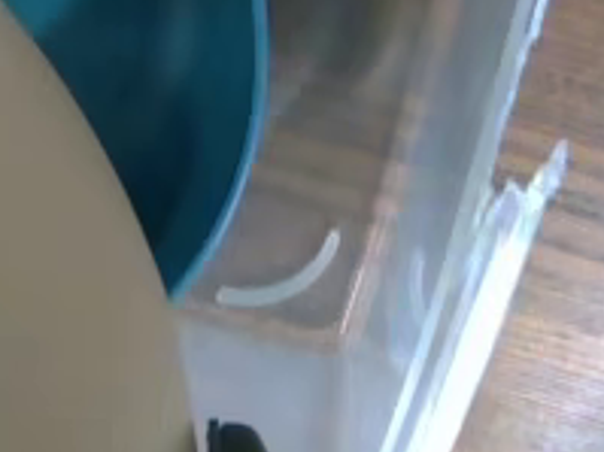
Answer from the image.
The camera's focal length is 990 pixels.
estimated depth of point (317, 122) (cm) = 25.3
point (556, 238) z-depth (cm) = 25.8
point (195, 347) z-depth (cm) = 28.4
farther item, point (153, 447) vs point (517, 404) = point (517, 404)
